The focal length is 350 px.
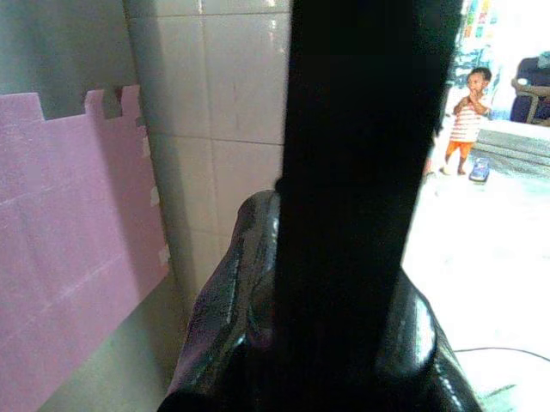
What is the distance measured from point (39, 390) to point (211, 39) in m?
0.631

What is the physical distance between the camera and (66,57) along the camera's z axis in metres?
0.487

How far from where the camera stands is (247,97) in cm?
68.7

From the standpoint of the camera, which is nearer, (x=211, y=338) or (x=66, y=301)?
(x=211, y=338)

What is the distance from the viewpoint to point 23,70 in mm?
430

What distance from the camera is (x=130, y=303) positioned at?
0.659m

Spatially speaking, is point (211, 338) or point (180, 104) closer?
point (211, 338)

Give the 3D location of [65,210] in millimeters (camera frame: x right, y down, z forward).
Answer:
(-306, 10, 502)

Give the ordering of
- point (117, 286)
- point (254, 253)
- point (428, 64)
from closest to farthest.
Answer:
point (428, 64) → point (254, 253) → point (117, 286)

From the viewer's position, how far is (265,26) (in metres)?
0.616

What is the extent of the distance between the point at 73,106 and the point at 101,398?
505mm

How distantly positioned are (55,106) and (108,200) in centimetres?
16.8

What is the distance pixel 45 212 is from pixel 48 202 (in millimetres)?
14

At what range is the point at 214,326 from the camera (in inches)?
2.39

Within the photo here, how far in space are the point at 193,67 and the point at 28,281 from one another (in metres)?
0.472

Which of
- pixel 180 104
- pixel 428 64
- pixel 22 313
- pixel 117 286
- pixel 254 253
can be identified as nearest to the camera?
pixel 428 64

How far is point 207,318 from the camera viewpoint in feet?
0.205

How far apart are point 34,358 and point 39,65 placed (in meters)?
0.390

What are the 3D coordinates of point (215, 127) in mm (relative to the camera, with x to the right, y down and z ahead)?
(-133, -162, 742)

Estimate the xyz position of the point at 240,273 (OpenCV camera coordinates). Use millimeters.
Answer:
(-7, 14, 69)

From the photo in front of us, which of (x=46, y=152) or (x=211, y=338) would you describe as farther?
(x=46, y=152)

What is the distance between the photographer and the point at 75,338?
0.538m

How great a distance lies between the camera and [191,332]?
6.2 centimetres
